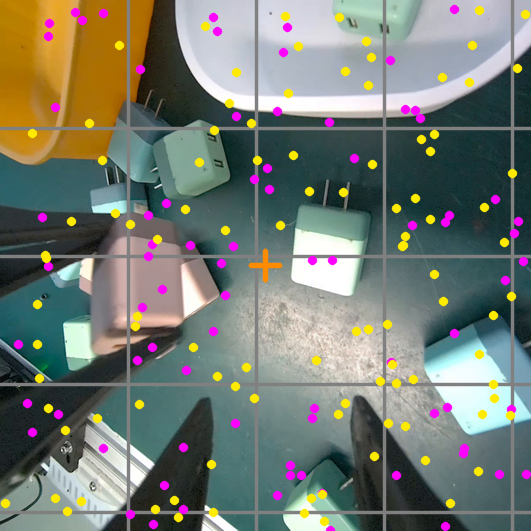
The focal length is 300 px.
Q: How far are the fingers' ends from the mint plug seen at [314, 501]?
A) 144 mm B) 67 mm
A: A
